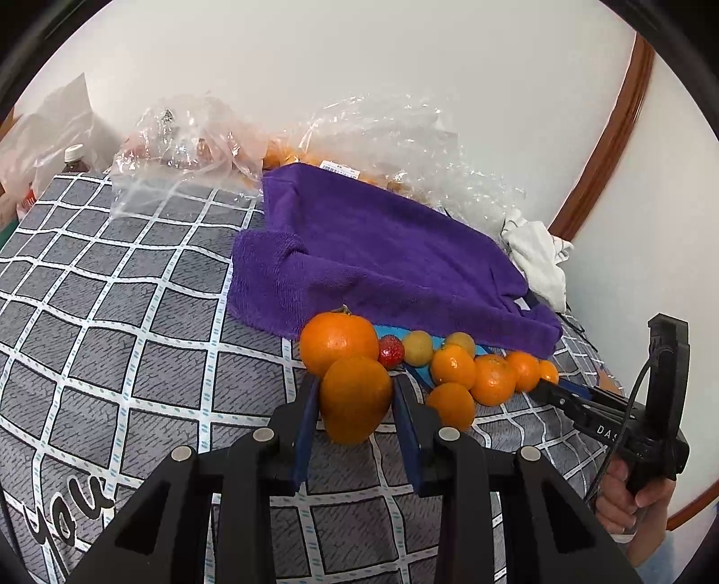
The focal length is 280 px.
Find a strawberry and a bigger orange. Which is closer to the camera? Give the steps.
Strawberry: at (390, 351), depth ≈ 16.7 cm
Bigger orange: at (337, 342), depth ≈ 13.1 cm
Depths: 13.1 < 16.7
Closer to the camera: bigger orange
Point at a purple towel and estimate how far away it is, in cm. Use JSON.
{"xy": [387, 256], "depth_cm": 27.5}
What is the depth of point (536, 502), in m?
0.044
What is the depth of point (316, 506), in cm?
9.8
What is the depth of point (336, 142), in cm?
36.4
